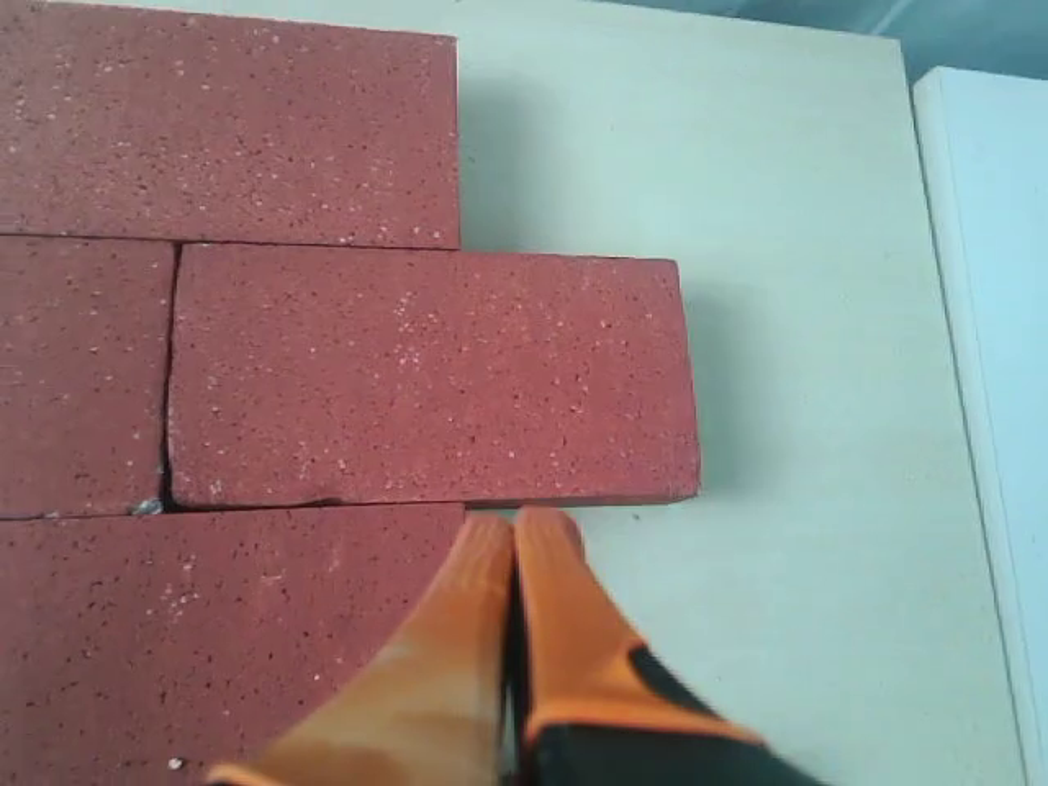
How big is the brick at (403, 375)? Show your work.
Real size: about 23.3 cm
Edge pixels: (172, 375), (690, 375)
Apparent size = 690 - 172 = 518 px
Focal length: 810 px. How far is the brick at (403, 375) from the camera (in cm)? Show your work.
Depth = focal length * real size / apparent size = 810 * 23.3 / 518 = 36.4 cm
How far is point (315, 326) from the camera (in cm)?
36.1
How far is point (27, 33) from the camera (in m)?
0.371
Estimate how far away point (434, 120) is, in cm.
39.7
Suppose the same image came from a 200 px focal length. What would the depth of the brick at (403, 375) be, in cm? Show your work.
Depth = focal length * real size / apparent size = 200 * 23.3 / 518 = 9.0 cm
